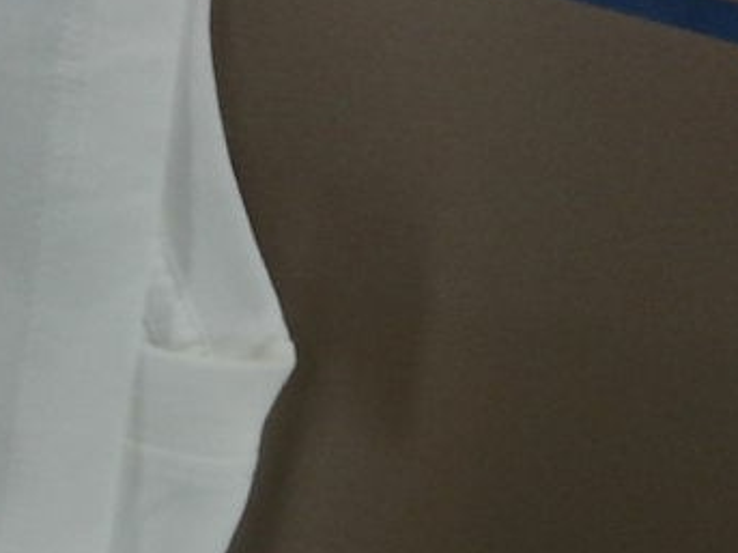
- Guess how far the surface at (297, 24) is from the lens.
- Around 21.5 cm
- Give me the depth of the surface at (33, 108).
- Around 19.6 cm
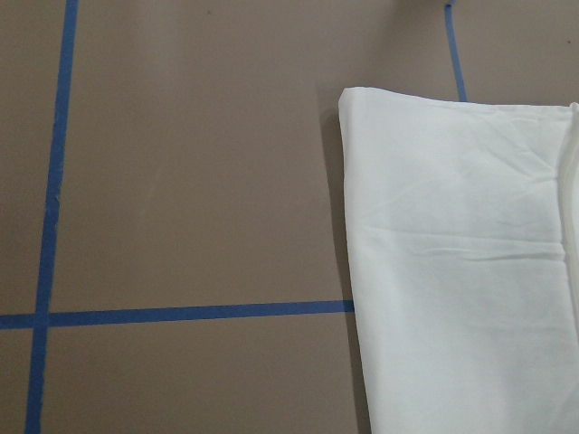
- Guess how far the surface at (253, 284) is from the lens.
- Around 34.4 cm
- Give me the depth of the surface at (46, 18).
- Around 35.8 cm
